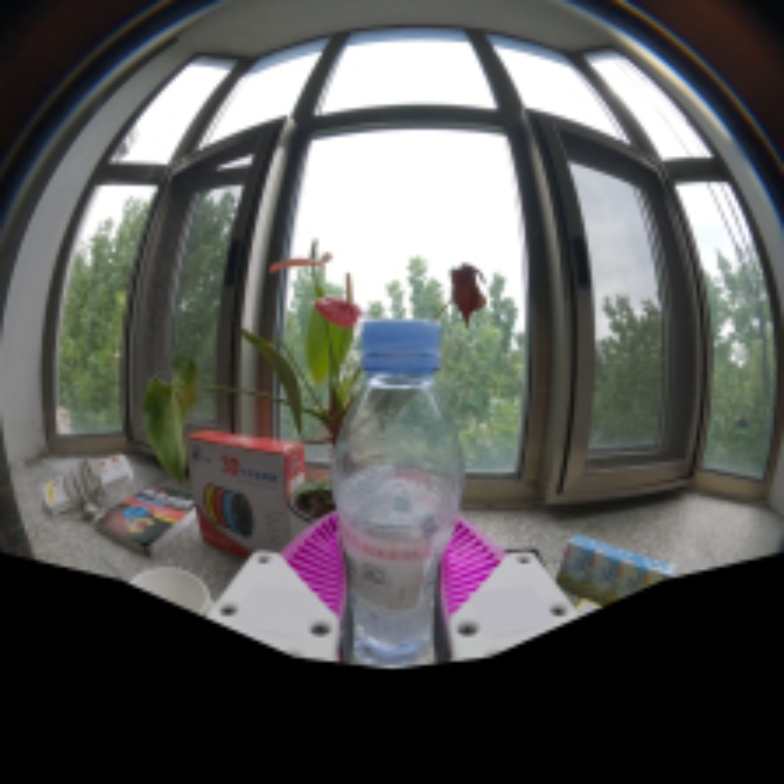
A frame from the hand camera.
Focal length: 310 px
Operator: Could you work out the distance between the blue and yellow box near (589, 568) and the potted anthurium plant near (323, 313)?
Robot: 51 cm
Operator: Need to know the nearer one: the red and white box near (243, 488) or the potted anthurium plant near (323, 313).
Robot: the potted anthurium plant
